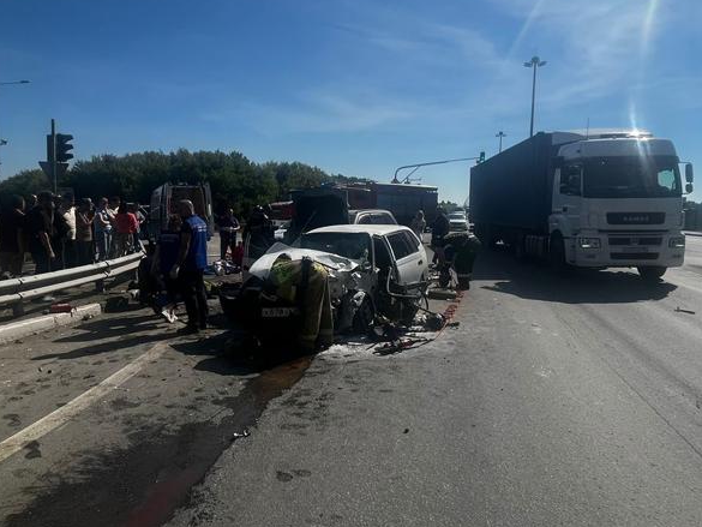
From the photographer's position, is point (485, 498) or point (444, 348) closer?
point (485, 498)

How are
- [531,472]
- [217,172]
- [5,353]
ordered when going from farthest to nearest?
[217,172] > [5,353] > [531,472]

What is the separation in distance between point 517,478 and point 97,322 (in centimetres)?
677

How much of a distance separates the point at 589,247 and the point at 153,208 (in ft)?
54.6

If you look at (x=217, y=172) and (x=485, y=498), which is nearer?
(x=485, y=498)

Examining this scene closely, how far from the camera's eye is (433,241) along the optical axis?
16.3 metres

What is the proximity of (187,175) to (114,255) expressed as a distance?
55249 mm

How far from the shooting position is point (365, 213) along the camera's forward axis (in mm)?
12601

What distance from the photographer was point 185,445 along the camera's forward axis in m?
4.14

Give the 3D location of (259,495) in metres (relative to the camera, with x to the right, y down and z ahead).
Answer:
(-0.56, 1.40, 3.45)

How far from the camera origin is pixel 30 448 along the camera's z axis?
3.98 m

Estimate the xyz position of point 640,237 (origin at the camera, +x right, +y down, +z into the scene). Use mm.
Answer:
(6131, -576, 12473)

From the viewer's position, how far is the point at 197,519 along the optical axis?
3155mm

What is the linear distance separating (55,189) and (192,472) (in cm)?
1136

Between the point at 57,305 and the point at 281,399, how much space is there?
530 centimetres

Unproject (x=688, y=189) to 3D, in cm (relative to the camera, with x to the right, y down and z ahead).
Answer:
(740, -166, 1295)

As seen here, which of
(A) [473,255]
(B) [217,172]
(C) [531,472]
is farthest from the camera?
(B) [217,172]

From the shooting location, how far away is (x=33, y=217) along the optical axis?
376 inches

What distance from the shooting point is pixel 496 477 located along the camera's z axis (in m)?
3.75

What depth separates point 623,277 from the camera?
47.0 ft

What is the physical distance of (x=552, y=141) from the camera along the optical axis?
15.2 metres

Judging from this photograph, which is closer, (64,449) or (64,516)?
(64,516)

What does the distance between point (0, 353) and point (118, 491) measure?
4.19 metres
